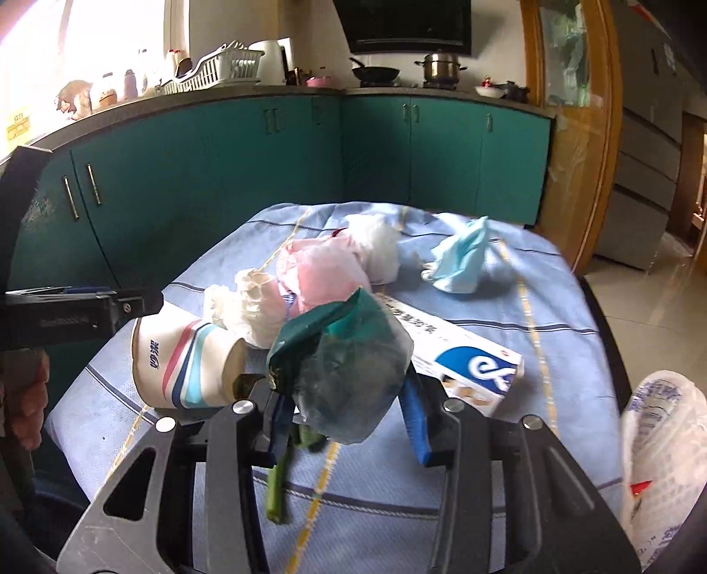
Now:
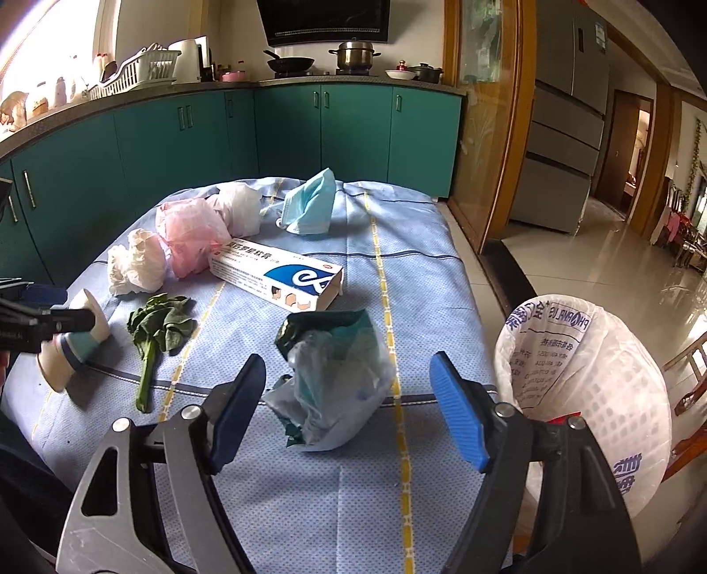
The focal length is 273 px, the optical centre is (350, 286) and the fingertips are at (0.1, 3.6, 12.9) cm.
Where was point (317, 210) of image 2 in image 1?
[473, 267]
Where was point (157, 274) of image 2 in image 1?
[275, 329]
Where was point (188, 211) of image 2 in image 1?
[326, 258]
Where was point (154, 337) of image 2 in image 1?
[285, 427]
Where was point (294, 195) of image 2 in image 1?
[451, 247]
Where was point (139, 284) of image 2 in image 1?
[252, 342]
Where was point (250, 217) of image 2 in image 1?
[390, 263]
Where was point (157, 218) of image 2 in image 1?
[282, 259]
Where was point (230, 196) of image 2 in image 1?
[369, 236]
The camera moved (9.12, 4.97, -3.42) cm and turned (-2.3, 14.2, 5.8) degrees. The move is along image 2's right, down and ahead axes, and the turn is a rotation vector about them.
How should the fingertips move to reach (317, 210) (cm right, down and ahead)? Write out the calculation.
Match in image 1: (473, 267)
Lens distortion: too large to triangulate
Depth by eye ~ 30.6 cm
Right of the camera ~ -3.7 cm
Down from the camera ~ -8.8 cm
From the fingertips = (right, down, depth) - fingertips = (-3.7, -8.8, 30.6) - (0.1, 3.6, 12.9) = (-3.8, -12.4, 17.7) cm
Would closing now pinch that exact spot? no
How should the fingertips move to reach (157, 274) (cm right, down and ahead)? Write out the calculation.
Match in image 1: (275, 329)
Lens distortion: too large to triangulate
Depth by eye ~ 23.3 cm
Right of the camera ~ -20.1 cm
Down from the camera ~ -1.3 cm
From the fingertips = (right, down, depth) - fingertips = (-20.1, -1.3, 23.3) - (0.1, 3.6, 12.9) = (-20.2, -4.9, 10.4) cm
Would closing now pinch that exact spot? no
